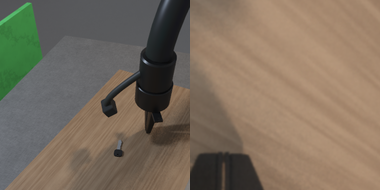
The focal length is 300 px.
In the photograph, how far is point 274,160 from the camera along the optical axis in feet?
0.428

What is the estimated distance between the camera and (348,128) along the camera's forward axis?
133 millimetres

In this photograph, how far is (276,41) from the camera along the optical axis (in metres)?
0.102

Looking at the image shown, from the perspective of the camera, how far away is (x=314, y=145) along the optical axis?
0.132 metres

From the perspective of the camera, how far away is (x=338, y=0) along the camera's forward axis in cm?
10.2
